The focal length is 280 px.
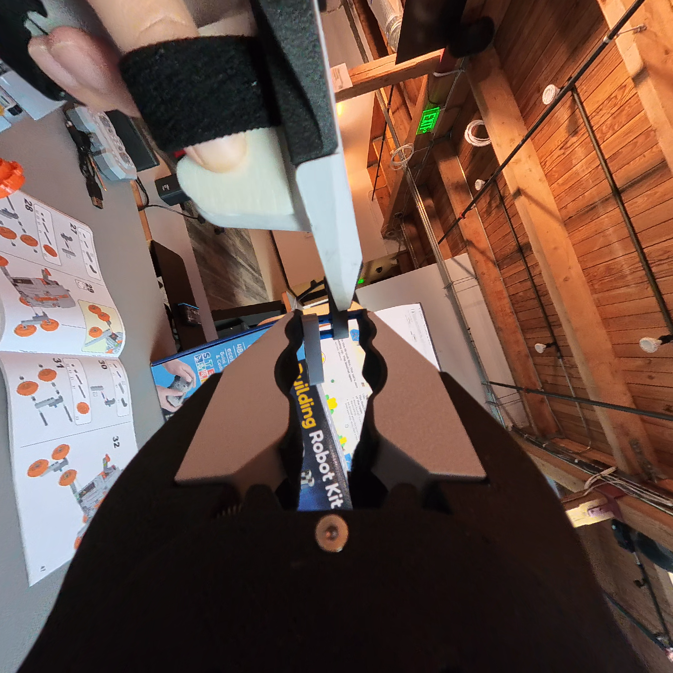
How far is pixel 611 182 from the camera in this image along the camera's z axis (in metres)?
2.23

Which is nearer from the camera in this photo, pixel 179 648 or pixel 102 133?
pixel 179 648

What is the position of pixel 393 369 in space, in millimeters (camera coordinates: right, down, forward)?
(19, 11, 94)

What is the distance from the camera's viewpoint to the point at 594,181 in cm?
242.1

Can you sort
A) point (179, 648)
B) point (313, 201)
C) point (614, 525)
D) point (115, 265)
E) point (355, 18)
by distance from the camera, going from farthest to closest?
point (355, 18) → point (614, 525) → point (115, 265) → point (313, 201) → point (179, 648)

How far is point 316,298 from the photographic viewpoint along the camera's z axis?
15.341 ft

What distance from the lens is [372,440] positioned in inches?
2.83

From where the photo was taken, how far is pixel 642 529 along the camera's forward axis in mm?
2364

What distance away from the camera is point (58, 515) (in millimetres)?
241

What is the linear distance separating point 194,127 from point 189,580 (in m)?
0.11

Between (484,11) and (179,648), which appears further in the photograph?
(484,11)

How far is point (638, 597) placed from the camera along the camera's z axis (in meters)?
3.39

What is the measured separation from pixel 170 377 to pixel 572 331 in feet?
11.44

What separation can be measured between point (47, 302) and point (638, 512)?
380.9cm

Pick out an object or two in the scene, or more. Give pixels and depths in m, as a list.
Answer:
- grey strip (313, 351): 0.139 m

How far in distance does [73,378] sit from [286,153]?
333 mm

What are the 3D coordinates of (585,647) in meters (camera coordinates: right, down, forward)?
(0.034, 0.043, 0.039)

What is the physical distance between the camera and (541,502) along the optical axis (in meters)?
0.06
